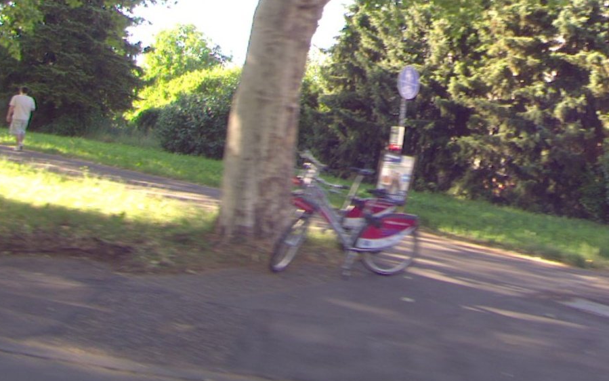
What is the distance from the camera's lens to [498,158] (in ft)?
67.8

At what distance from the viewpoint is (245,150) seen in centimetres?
759

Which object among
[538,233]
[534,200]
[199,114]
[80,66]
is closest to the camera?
[538,233]

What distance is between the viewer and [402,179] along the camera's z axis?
12156 mm

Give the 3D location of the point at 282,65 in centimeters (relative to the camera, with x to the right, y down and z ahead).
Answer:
(-23, -133, 752)

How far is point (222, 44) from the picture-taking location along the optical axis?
78545mm

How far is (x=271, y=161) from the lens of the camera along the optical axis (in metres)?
7.74

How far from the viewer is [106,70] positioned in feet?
129

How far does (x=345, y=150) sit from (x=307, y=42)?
60.7 ft

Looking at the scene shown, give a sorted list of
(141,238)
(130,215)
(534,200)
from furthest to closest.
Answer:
(534,200)
(130,215)
(141,238)

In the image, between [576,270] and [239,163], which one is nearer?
[239,163]

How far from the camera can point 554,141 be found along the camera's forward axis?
19.0 m

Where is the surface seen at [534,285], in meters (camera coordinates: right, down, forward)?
(2.82, 1.14, 7.92)

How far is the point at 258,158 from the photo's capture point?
7646mm

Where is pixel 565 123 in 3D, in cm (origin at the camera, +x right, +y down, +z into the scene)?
(814, -201, 1990)

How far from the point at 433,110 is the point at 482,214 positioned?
865 centimetres

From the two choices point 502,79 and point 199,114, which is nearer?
point 502,79

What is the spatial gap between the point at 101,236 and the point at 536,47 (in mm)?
16972

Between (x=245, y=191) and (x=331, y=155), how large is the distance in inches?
783

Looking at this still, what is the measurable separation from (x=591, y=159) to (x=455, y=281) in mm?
13758

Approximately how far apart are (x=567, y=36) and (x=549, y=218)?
626cm

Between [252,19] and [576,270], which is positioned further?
[576,270]

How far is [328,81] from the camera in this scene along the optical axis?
2752 cm
